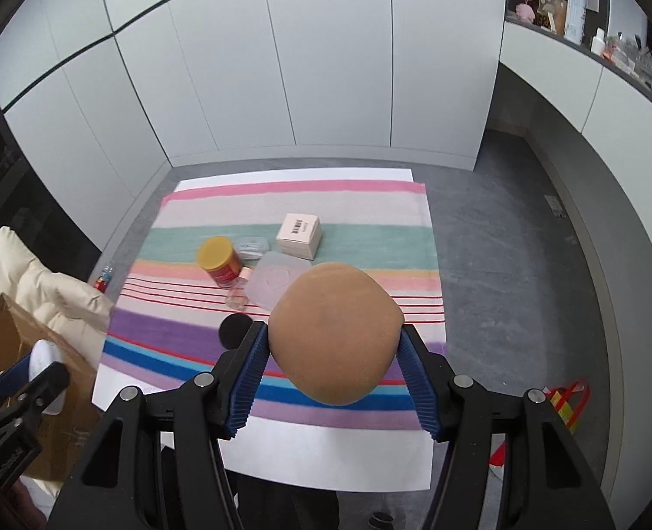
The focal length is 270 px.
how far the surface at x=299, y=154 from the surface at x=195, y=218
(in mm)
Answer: 939 mm
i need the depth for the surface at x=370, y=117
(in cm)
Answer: 104.2 cm
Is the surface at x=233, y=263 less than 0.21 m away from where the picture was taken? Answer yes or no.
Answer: no
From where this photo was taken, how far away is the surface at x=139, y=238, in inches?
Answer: 45.2 in
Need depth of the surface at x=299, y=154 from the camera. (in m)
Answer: 1.286 m
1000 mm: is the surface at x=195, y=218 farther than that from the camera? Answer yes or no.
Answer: no
